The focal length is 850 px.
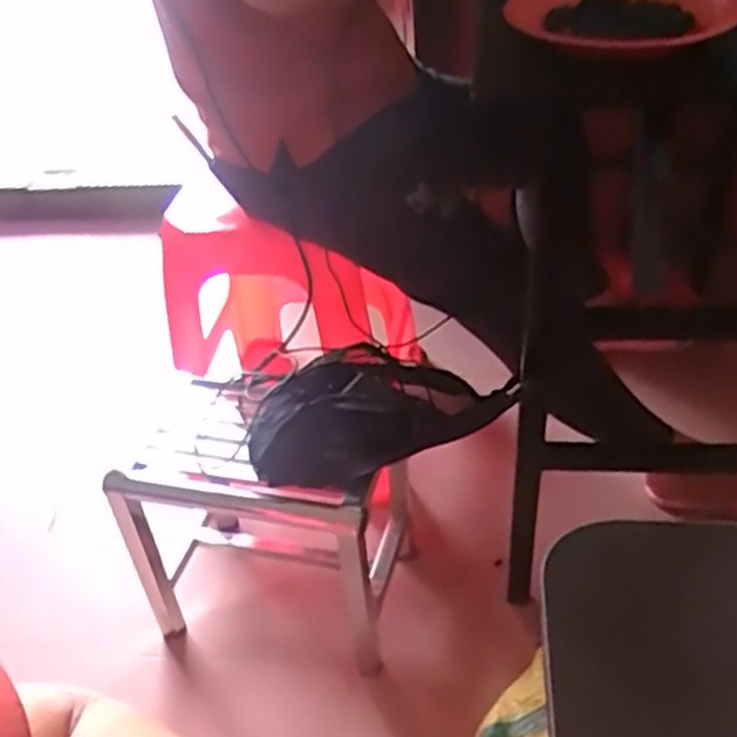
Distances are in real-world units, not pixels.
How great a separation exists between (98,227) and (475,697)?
1646mm

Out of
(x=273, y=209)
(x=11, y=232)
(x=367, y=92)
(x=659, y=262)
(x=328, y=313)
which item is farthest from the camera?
(x=11, y=232)

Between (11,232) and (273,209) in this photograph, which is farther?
(11,232)

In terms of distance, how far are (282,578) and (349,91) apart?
69.3cm

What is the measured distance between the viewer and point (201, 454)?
1058 millimetres

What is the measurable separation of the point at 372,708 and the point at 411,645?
94 mm

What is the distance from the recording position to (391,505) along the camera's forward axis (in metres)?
1.30

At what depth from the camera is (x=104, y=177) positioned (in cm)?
221.7

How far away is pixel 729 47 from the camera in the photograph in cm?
76.3

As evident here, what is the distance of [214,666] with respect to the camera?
1.16 metres

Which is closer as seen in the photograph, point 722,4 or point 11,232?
point 722,4

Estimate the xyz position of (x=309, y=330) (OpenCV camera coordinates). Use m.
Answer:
(-0.086, -0.056, 1.236)

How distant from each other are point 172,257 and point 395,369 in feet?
1.32

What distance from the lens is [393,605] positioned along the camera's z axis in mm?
1179

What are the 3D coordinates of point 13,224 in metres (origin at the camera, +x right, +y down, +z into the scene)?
(-0.926, -0.375, 2.226)

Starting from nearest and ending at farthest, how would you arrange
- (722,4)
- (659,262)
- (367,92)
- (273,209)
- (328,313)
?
(722,4) → (659,262) → (367,92) → (273,209) → (328,313)

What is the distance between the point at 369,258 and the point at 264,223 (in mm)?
160

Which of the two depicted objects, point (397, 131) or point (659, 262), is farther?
point (397, 131)

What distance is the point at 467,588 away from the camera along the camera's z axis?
45.76 inches

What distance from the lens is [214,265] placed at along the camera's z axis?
1.30 m

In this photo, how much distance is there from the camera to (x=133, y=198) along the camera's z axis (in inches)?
86.56

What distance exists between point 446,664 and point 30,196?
1740 mm

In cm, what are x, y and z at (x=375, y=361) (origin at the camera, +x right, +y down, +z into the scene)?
(0.9, -0.8, 107.2)
